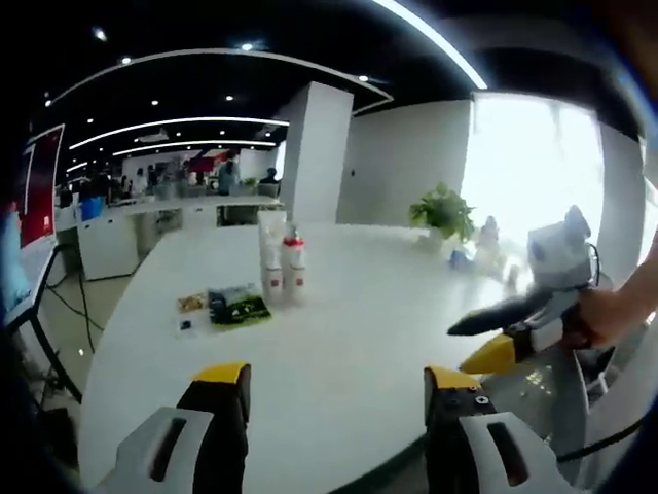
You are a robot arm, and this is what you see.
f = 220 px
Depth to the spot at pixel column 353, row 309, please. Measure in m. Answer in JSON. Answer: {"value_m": 0.464}
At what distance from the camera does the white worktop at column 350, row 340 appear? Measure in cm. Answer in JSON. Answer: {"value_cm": 36.6}
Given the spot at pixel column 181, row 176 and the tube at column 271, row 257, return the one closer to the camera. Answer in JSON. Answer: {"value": "tube at column 271, row 257"}
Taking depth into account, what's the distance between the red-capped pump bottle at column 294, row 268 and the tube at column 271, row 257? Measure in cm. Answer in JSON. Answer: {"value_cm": 4.9}
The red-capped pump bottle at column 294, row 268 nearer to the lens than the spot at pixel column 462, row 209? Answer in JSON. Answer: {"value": true}
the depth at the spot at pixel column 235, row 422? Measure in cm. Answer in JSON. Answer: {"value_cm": 6.6}
